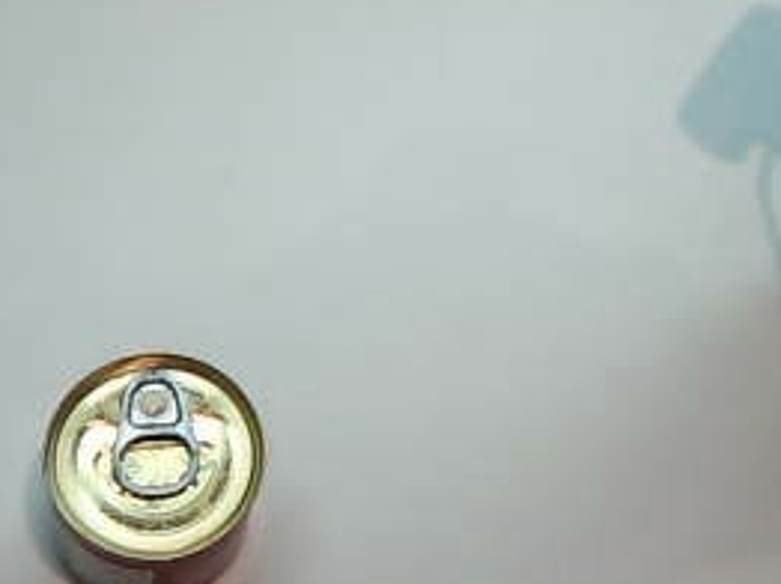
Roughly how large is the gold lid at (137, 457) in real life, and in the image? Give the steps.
Actual size ≈ 5.1 cm
Edge pixels: (46, 457), (263, 457)
Size in pixels = 263 − 46 = 217 px
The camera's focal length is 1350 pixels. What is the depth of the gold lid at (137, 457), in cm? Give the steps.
Depth = focal length × actual size / size in pixels = 1350 × 5.1 / 217 = 31.7 cm
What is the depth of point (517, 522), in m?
0.39
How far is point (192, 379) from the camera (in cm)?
33.0
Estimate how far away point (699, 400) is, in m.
0.42
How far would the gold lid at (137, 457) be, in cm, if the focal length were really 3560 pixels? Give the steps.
Depth = focal length × actual size / size in pixels = 3560 × 5.1 / 217 = 83.7 cm
